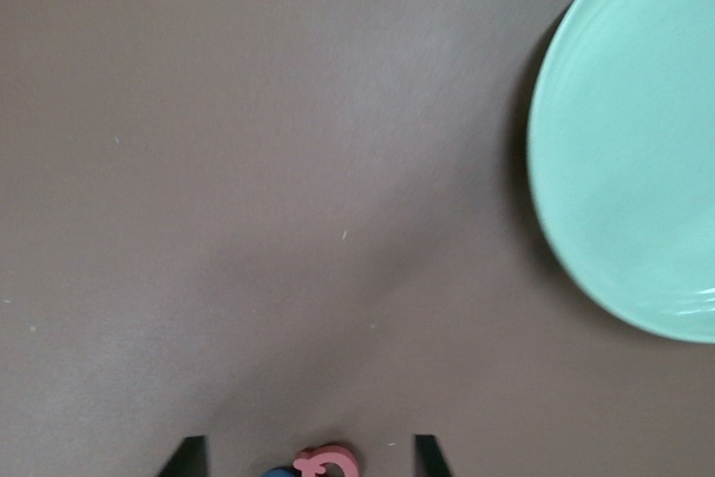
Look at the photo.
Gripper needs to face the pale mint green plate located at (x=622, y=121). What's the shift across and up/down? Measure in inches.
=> right 5.9 inches, then up 5.2 inches
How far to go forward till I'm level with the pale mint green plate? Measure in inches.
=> approximately 2.9 inches
